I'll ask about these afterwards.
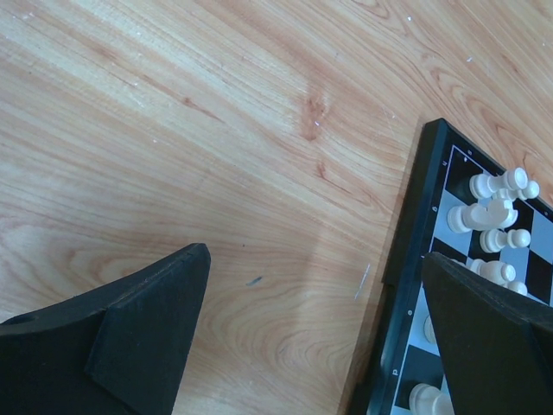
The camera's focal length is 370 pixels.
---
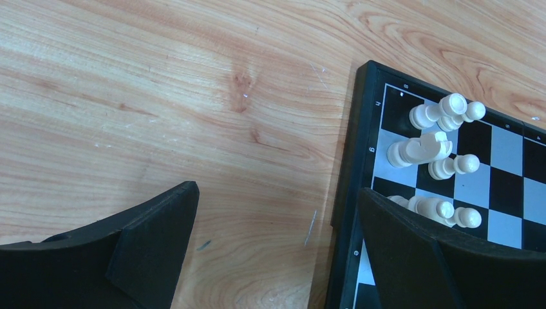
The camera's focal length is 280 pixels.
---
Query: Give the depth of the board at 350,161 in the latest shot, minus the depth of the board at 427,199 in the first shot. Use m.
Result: -0.04 m
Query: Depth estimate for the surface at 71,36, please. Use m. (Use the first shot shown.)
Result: 0.16 m
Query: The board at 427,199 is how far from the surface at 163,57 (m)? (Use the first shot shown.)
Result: 0.16 m
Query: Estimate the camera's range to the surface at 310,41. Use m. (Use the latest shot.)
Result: 0.19 m
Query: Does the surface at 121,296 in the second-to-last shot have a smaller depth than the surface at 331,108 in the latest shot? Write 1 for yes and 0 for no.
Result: 1
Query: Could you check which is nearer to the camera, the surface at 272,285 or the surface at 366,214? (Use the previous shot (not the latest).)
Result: the surface at 272,285
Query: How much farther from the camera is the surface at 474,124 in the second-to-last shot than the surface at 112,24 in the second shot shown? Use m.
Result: 0.11 m
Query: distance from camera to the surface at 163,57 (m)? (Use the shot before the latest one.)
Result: 0.18 m
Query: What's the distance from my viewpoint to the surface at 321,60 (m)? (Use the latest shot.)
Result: 0.19 m
